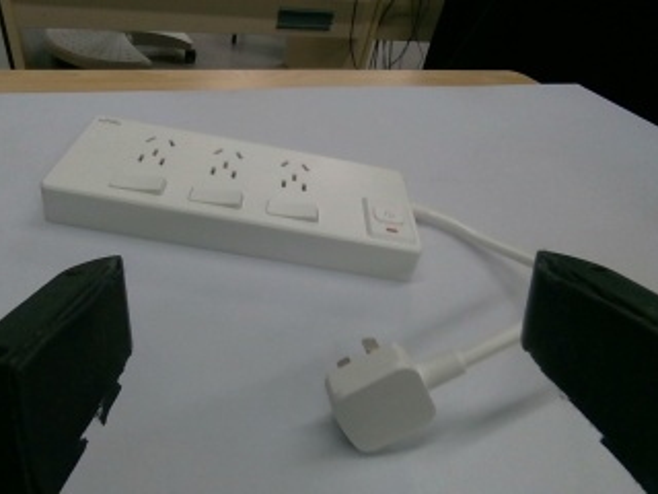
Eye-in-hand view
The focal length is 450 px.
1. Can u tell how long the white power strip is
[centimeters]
Around 21.1 cm.
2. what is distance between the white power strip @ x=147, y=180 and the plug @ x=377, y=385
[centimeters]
Around 16.7 cm.
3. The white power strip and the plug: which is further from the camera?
The white power strip.
